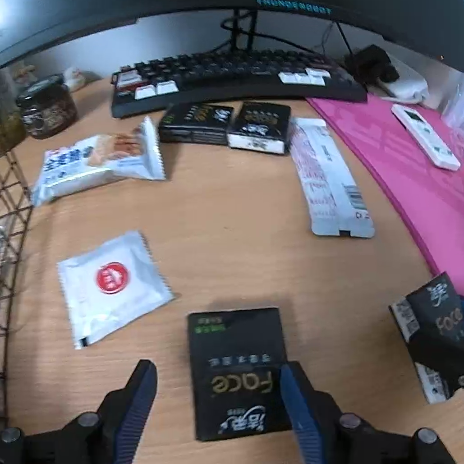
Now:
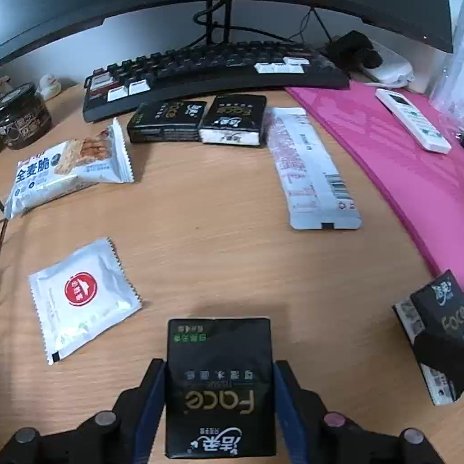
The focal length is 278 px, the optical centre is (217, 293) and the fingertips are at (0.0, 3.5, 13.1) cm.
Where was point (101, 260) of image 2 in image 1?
[133, 252]
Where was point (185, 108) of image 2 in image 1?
[213, 112]
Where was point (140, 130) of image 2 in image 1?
[170, 130]
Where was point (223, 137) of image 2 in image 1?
[250, 143]
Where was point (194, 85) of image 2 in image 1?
[220, 90]
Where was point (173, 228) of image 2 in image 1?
[202, 226]
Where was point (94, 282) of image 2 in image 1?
[126, 272]
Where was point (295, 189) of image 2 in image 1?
[316, 197]
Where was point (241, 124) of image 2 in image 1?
[268, 132]
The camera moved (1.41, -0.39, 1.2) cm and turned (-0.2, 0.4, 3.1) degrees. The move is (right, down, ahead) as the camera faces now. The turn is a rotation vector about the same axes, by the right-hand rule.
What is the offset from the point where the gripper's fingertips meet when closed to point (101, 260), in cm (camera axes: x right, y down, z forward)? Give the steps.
Same point in image 1: (133, 252)
Lens distortion: too large to triangulate
Depth ≈ 15.8 cm
Right of the camera ≈ -7.0 cm
Down from the camera ≈ -2.0 cm
From the fingertips = (right, down, depth) - fingertips = (-7.0, -2.0, 15.8) - (0.0, 3.5, 13.1) = (-7.0, -5.5, 2.7) cm
Between the fingers? no
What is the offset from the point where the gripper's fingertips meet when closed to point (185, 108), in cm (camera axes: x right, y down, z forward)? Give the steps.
Same point in image 1: (213, 112)
Lens distortion: too large to triangulate
Depth ≈ 19.7 cm
Right of the camera ≈ -2.7 cm
Down from the camera ≈ -15.7 cm
From the fingertips = (right, down, depth) - fingertips = (-2.7, -15.7, 19.7) - (0.0, 3.5, 13.1) = (-2.7, -19.2, 6.6) cm
Between the fingers? no
